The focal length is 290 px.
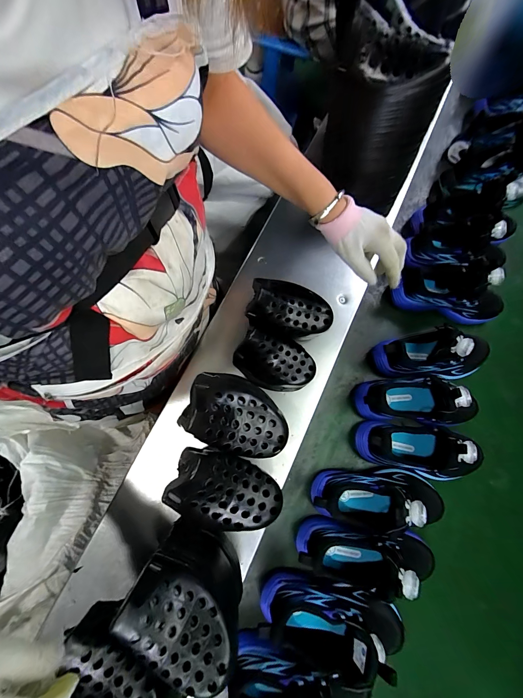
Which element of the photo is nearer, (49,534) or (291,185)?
(291,185)

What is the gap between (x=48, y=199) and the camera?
0.470 feet

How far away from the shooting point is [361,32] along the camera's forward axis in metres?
0.38

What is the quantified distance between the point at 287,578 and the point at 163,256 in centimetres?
48.6

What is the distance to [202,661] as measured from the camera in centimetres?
25.9

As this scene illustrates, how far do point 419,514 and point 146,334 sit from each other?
1.346 feet

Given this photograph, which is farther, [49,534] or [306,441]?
[49,534]

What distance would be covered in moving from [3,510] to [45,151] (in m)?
0.76

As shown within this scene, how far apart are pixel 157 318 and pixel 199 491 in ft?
0.63

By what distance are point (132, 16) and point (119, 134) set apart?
0.175 ft

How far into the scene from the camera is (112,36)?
0.14m

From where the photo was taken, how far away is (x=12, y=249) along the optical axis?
5.36 inches

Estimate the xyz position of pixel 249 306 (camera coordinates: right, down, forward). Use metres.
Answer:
(-0.018, -0.063, 0.429)

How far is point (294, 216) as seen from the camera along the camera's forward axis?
69.7 cm

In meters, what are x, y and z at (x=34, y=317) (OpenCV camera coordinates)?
(-0.134, -0.019, 0.171)

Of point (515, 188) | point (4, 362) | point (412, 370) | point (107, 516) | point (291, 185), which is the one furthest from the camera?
point (515, 188)

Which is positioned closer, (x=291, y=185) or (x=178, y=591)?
(x=178, y=591)

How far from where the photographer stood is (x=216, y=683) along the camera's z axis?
25.5 centimetres

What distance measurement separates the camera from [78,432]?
724 mm

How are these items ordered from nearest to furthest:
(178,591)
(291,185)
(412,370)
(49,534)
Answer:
(178,591), (291,185), (412,370), (49,534)

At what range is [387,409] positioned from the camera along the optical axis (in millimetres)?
457

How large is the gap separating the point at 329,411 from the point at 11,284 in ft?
1.57

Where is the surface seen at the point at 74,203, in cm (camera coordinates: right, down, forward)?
(-10.0, -7.7, 15.4)
